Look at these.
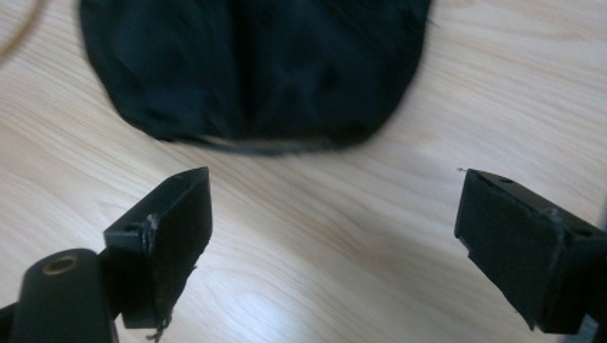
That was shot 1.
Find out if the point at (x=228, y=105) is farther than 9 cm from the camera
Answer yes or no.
Yes.
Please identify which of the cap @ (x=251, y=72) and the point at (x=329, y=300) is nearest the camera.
point at (x=329, y=300)
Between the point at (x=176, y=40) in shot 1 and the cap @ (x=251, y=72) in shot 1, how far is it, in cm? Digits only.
5.2
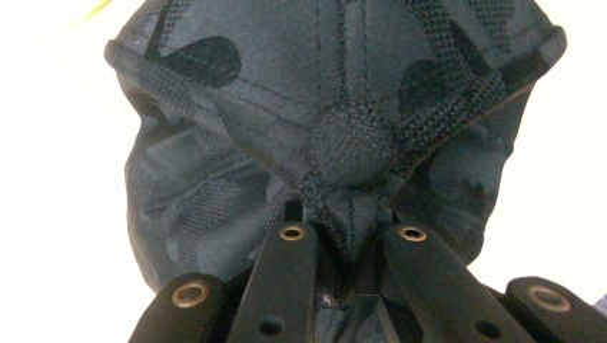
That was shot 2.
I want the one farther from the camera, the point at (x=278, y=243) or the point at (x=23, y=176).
point at (x=23, y=176)
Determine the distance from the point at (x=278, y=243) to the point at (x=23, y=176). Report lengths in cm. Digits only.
24.5
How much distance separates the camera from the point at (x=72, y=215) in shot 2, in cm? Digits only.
22.0
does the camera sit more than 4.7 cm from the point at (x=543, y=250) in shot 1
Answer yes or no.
Yes.
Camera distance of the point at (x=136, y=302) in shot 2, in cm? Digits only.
21.9
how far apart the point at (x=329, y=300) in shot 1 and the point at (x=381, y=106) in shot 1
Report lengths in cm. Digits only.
11.3
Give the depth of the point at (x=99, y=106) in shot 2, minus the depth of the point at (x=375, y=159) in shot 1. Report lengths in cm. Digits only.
3.9
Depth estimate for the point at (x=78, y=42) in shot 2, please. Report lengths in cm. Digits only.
21.7
